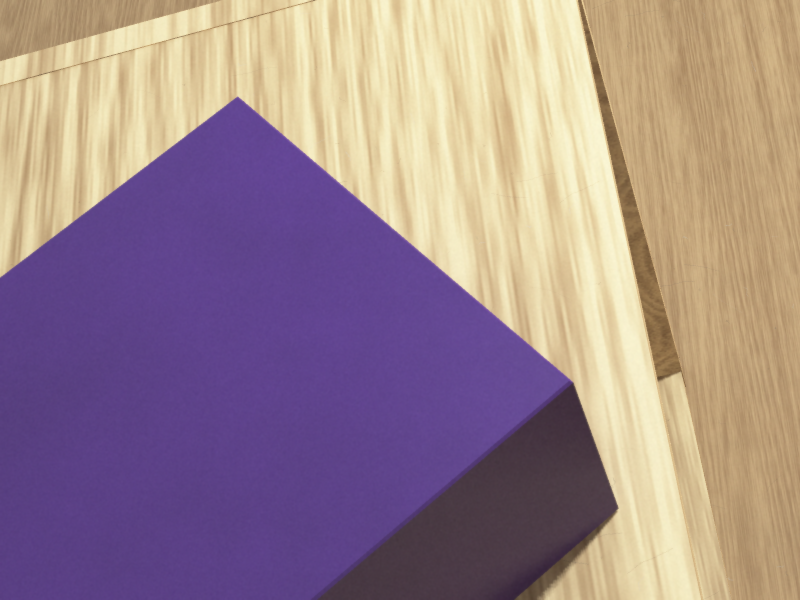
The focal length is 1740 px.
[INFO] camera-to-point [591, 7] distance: 1.13 m
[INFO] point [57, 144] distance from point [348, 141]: 0.13 m
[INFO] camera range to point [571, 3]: 0.66 m
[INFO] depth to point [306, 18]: 0.70 m
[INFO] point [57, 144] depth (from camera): 0.70 m
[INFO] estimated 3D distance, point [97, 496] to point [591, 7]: 0.72 m
